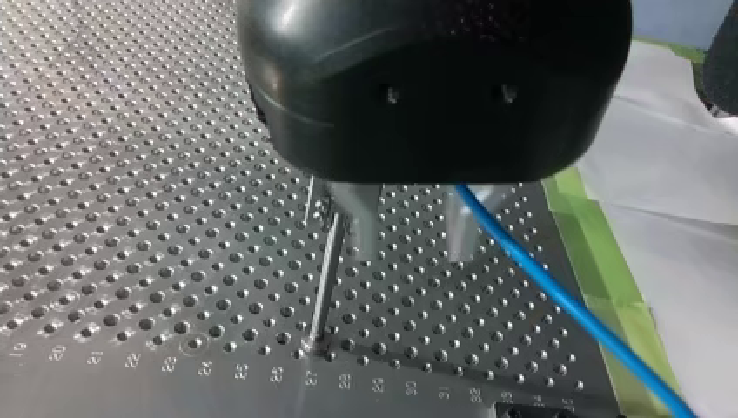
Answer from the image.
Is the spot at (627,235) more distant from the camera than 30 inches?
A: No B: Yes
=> A
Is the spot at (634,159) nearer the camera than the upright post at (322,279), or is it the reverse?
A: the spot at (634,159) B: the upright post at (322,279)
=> B
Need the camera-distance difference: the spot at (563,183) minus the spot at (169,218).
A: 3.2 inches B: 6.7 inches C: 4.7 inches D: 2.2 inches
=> C
